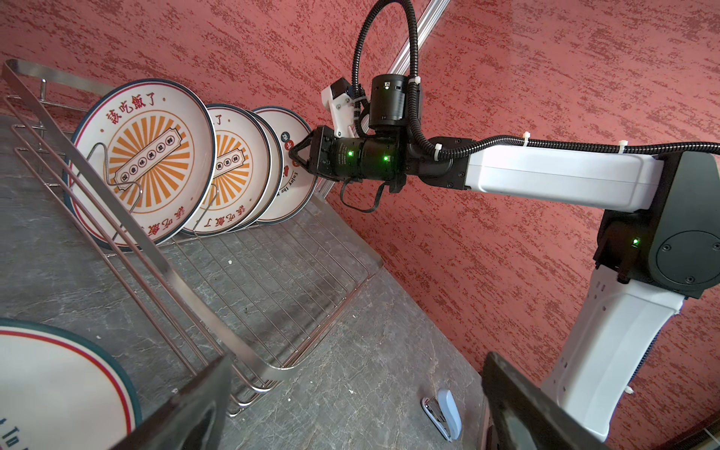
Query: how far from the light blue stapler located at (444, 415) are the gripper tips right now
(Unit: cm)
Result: 39.4 cm
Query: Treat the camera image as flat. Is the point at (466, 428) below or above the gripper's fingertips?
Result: below
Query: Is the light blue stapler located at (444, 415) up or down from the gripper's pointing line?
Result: down
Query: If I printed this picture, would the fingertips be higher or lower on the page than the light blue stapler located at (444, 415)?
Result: higher
